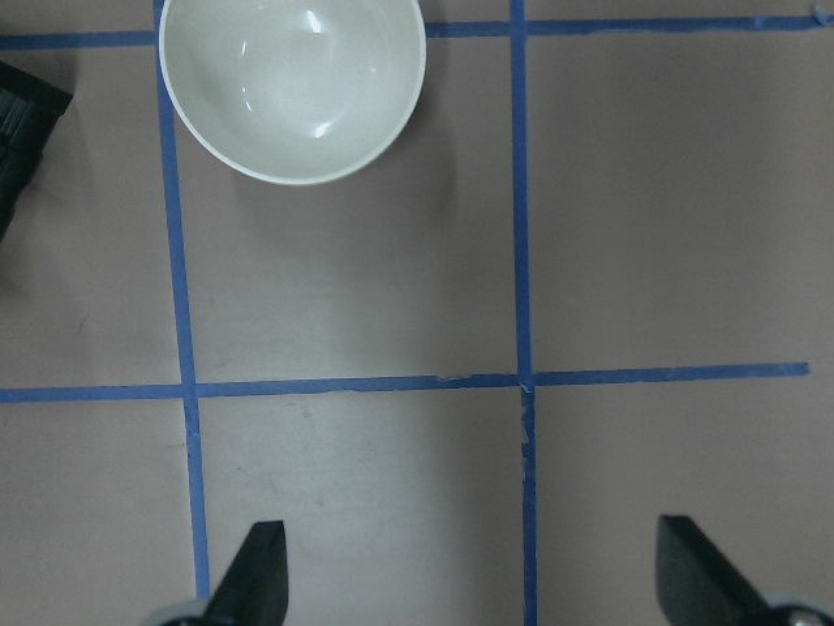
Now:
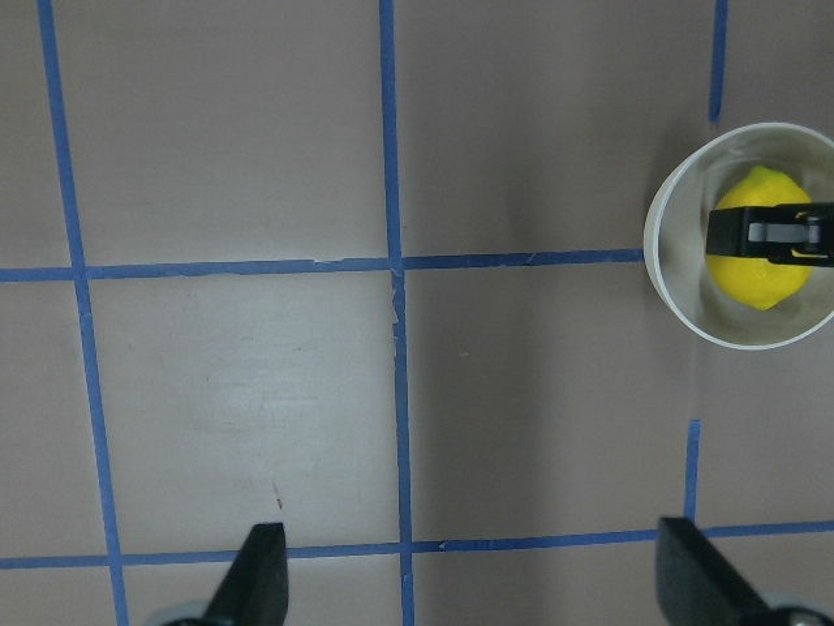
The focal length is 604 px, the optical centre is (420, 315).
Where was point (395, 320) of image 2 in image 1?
[525, 439]
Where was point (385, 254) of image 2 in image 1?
[514, 371]
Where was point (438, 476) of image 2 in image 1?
[568, 611]
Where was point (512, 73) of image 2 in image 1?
[654, 180]
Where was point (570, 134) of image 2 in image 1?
[714, 243]
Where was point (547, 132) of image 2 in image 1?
[691, 240]
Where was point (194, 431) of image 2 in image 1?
[304, 560]
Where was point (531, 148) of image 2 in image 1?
[673, 257]
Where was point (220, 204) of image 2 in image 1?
[342, 317]
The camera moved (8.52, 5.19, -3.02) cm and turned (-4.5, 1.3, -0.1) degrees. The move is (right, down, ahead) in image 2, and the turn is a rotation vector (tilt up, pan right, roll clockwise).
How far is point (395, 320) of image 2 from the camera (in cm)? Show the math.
In image 1: (525, 439)
Lens distortion: small
Without the rotation = (525, 439) rotated by (4.5, -1.3, 0.1) degrees = (510, 390)
Shift in x = 510 - 395 = 115 px
Pixels from centre = 510 - 420 = 90 px
Depth = (focal length * move right - pixels from centre * move ahead) / shift = (604 * 8.52 - 90 * (-3.02)) / 115 = (5146.08 - (-271.8)) / 115 = 5417.88 / 115 = 47.1 cm
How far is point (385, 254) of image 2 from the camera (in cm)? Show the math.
In image 1: (514, 371)
Lens distortion: small
Without the rotation = (514, 371) rotated by (4.5, -1.3, 0.1) degrees = (500, 323)
Shift in x = 500 - 385 = 115 px
Pixels from centre = 500 - 420 = 80 px
Depth = (focal length * move right - pixels from centre * move ahead) / shift = (604 * 8.52 - 80 * (-3.02)) / 115 = (5146.08 - (-241.6)) / 115 = 5387.68 / 115 = 46.8 cm
